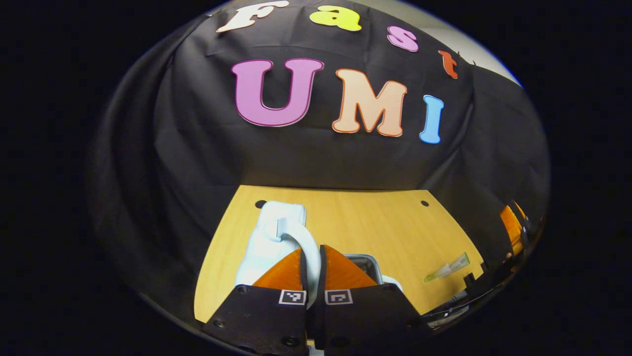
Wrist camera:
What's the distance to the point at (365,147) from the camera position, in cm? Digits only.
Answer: 62.8
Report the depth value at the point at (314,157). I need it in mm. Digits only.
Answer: 636
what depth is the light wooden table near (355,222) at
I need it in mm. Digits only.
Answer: 582
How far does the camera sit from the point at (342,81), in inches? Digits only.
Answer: 17.5
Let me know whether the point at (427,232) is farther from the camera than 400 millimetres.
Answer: Yes.
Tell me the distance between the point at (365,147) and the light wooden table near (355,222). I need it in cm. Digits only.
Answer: 35.1
